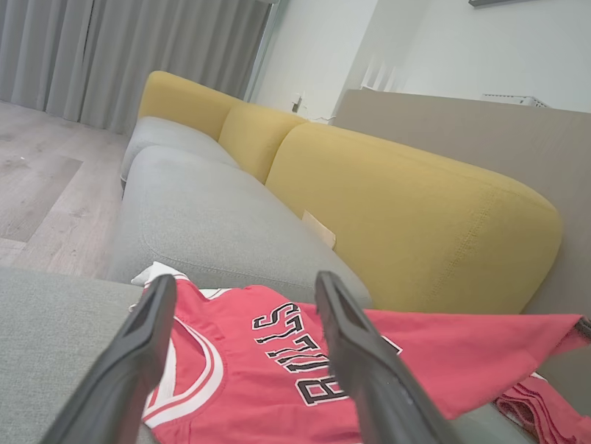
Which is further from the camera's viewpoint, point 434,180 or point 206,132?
point 206,132

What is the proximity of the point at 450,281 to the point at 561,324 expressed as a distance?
44.1cm

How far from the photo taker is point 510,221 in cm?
78.6

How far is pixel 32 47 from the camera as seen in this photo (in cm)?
288.5

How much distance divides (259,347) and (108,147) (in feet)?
9.196

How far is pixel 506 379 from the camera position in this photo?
347 mm

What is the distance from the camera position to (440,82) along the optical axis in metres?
1.769

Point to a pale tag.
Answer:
[317, 230]

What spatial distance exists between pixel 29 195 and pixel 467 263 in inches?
62.45

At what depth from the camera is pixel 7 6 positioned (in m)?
2.713

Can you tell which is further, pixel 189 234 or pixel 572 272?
pixel 572 272

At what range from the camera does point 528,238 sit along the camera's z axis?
2.676 ft

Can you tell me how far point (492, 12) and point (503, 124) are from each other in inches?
30.15

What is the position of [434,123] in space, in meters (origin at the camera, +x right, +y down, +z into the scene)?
(0.482, -0.344, 1.373)

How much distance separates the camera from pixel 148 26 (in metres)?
3.209

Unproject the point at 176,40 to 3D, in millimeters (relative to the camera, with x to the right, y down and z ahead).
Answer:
(-1104, -1688, 3345)

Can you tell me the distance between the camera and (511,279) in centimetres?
83.8

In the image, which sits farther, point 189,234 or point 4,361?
point 189,234
